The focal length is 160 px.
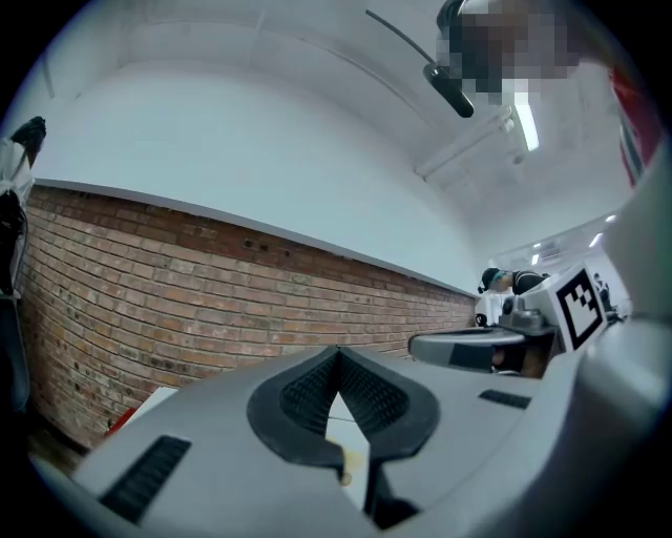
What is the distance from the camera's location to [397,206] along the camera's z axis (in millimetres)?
1212

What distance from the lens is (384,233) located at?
3.368 feet

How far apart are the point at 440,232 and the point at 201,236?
2077 mm

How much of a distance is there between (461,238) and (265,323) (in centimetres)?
274.1

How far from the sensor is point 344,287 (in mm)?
920

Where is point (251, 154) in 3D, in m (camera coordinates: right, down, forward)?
(-0.431, -0.590, 0.661)

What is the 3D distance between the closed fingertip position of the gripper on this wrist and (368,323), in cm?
90.0

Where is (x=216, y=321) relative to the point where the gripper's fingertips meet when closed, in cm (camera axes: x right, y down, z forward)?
(-50.2, 16.4, 44.8)

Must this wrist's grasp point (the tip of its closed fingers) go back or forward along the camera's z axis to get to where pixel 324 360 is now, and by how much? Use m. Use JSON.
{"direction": "back", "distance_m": 0.018}

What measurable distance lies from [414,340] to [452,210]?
9.403 feet

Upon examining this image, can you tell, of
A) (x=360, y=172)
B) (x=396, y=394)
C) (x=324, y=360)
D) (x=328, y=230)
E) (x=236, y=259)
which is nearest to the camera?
(x=396, y=394)

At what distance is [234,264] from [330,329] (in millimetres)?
570

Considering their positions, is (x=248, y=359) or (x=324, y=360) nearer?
(x=324, y=360)

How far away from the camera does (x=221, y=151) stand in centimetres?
58.0

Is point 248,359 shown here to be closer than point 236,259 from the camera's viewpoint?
Yes

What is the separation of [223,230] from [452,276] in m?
1.999

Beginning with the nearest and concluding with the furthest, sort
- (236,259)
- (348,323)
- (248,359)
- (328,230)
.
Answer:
(248,359) → (236,259) → (328,230) → (348,323)

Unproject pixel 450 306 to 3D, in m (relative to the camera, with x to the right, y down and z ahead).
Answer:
(1.370, 0.440, 1.615)

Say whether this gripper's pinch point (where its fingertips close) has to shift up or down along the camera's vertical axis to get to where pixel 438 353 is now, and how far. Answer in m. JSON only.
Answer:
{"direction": "down", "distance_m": 0.021}

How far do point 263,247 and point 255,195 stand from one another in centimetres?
24.5

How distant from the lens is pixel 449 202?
2.214 meters

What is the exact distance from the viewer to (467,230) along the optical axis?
2422 mm

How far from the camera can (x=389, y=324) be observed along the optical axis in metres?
1.031

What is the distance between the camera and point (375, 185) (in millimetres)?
1124

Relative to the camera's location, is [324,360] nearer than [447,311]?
Yes

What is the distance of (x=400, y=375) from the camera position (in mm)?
61

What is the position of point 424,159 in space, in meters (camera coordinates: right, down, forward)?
(1.277, -1.571, 1.826)
